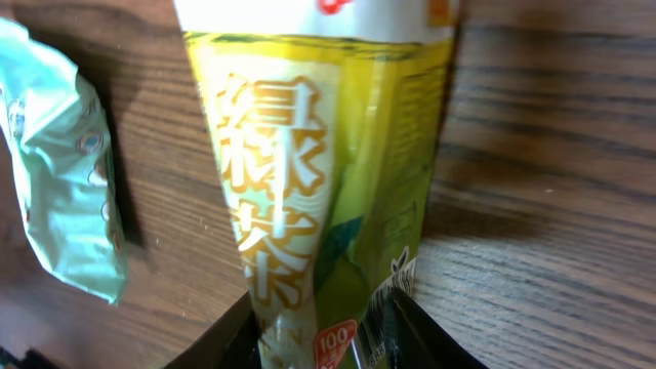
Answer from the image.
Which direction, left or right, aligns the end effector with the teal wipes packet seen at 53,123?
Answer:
Left
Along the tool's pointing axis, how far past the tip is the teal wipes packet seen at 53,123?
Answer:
Approximately 0.052 m
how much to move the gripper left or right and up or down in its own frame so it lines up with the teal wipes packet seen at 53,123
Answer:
0.104 m left; 0.039 m up
